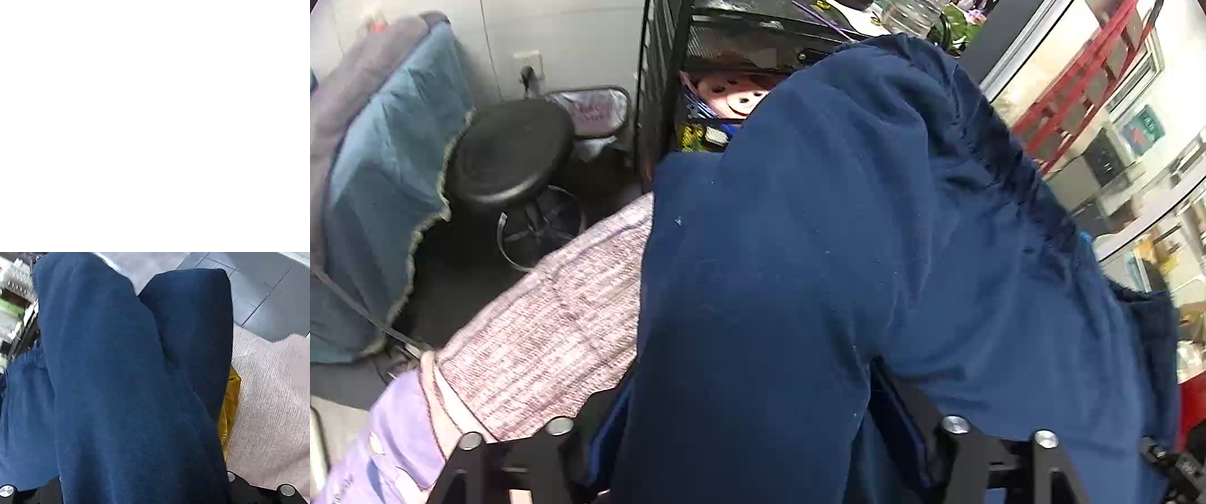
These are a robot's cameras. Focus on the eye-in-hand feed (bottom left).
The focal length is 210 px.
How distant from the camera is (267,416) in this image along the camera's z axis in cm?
16.2

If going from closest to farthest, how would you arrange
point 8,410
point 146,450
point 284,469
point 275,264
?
point 146,450, point 284,469, point 8,410, point 275,264

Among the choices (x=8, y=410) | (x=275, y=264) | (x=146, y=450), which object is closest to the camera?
(x=146, y=450)

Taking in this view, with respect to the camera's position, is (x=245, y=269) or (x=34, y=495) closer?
(x=34, y=495)

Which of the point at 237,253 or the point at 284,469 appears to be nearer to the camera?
the point at 284,469

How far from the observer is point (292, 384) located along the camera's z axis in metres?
0.168

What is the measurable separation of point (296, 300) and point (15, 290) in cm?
114.5

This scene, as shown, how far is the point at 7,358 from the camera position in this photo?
22.36 inches

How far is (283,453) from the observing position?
15.0 cm

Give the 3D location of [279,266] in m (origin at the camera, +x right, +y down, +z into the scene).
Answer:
(0.691, -0.616, 0.890)

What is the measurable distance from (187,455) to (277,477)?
0.475 feet

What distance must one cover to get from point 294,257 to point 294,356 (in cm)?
110.1

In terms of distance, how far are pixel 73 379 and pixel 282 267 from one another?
1.240 m

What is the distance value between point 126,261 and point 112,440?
2.535m

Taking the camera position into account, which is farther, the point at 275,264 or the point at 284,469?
the point at 275,264

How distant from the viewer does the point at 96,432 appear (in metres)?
0.070

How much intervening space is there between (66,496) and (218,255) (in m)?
1.507

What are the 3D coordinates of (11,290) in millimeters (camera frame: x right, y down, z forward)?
(-421, -265, 474)

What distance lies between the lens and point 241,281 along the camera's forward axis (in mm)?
1041

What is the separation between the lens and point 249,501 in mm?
66

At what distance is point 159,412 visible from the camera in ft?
0.231

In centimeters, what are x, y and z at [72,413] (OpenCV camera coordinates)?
(-3.1, 1.4, 7.5)

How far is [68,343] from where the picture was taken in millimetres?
84
